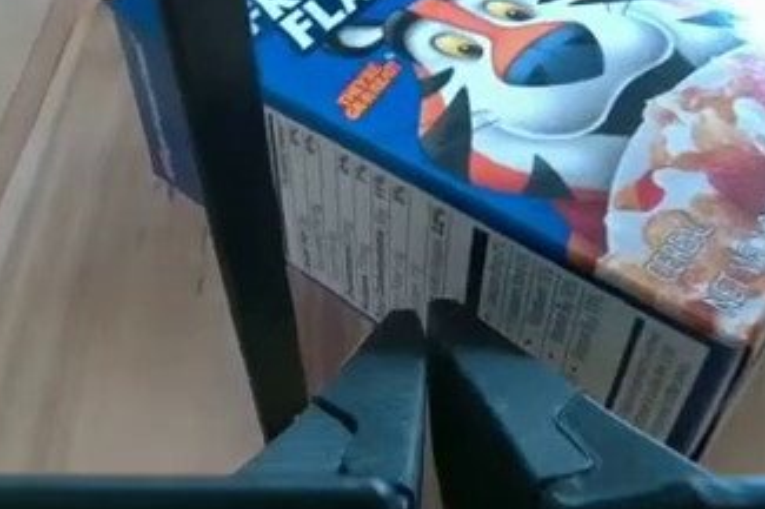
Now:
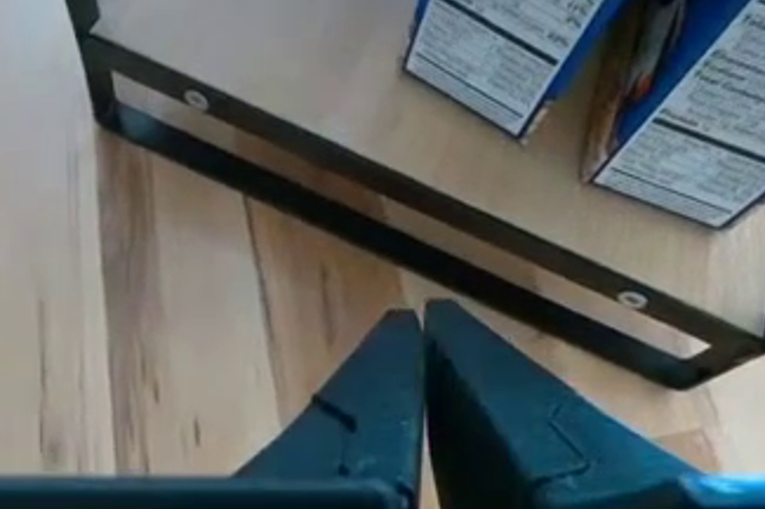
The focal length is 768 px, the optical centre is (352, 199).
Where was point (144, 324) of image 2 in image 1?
out of view
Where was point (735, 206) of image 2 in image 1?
out of view
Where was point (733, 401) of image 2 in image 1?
out of view
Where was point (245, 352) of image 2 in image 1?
out of view
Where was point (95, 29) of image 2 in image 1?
hidden
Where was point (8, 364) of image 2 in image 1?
out of view
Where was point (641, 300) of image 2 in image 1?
out of view
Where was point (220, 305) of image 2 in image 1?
out of view
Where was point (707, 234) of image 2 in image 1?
out of view
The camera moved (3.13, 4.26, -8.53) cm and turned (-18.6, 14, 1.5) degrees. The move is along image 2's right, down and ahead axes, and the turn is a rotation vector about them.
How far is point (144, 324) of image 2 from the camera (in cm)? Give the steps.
Match in image 1: out of view, so can't triangulate
Estimated depth ≈ 21.9 cm
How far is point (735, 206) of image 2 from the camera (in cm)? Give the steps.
Match in image 1: out of view, so can't triangulate
Estimated depth ≈ 19.7 cm
